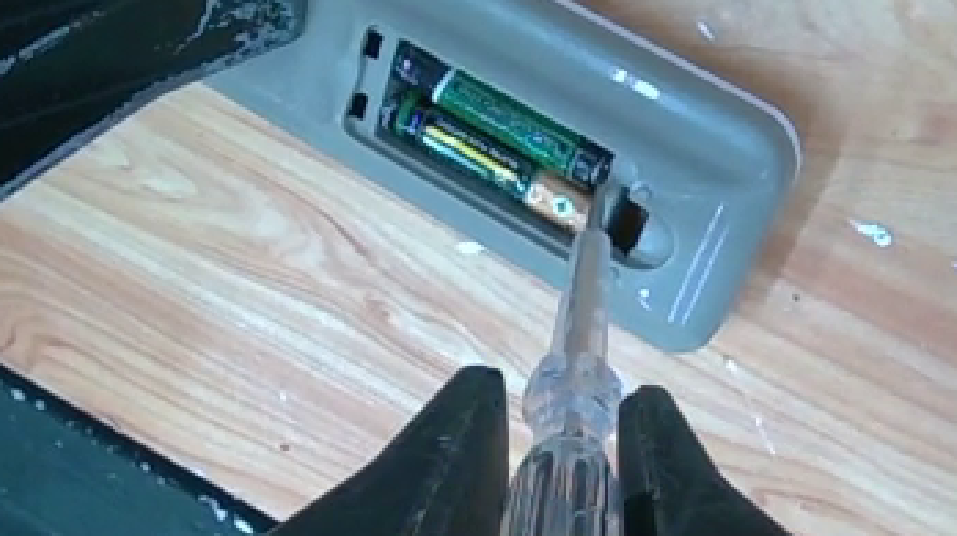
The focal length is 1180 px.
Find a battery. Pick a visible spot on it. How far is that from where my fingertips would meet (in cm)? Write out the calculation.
Where the fingertips would meet: pixel (559, 400), depth ≈ 14.9 cm
Battery: pixel (477, 105), depth ≈ 21.0 cm
Forward = object depth - fingertip depth = 21.0 - 14.9 = 6.1 cm
Right of the fingertips ≈ -1.7 cm
Down from the fingertips ≈ -4.5 cm
Total distance = √(forward² + right² + down²) = √(6.1² + (-1.7)² + (-4.5)²) = 7.8 cm
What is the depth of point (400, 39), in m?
0.210
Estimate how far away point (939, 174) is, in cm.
20.1
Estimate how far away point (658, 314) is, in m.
0.212
